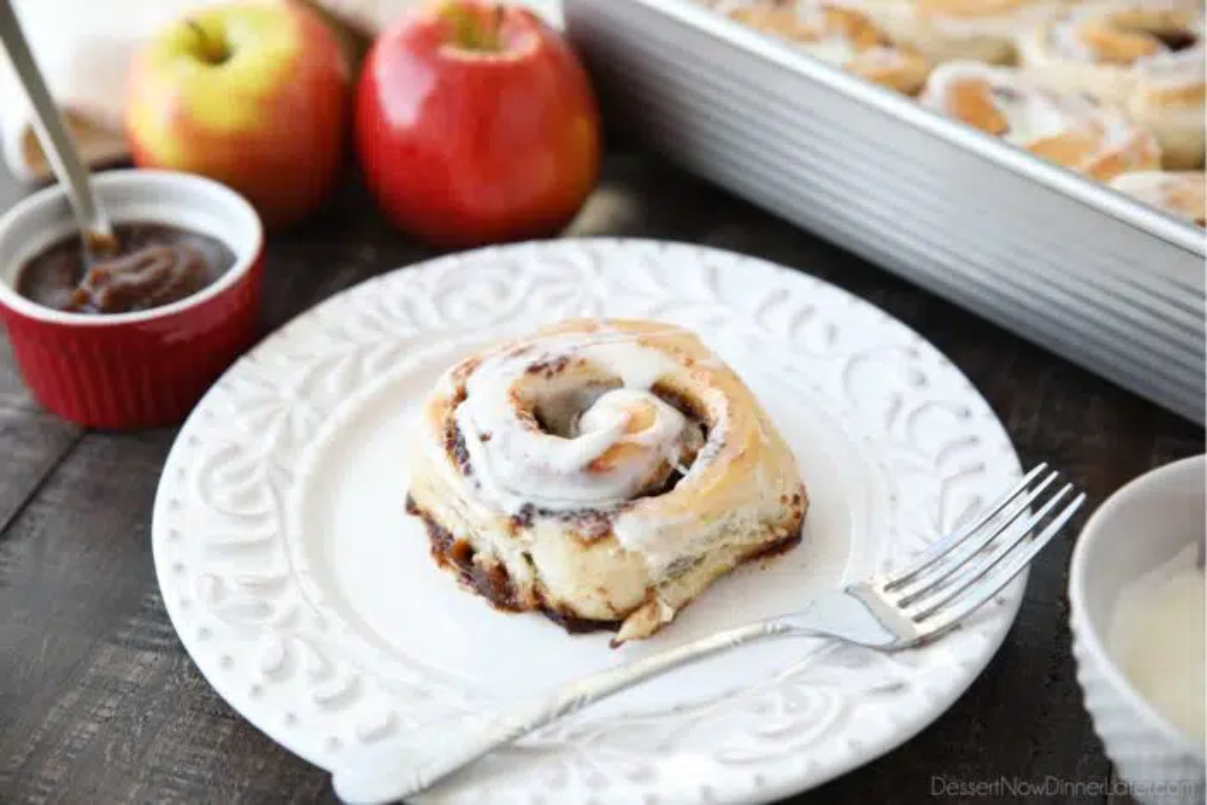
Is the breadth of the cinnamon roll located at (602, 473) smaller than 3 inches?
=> no
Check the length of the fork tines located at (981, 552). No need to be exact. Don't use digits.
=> two inches
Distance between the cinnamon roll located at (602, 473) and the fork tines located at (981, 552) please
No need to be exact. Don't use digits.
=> four inches
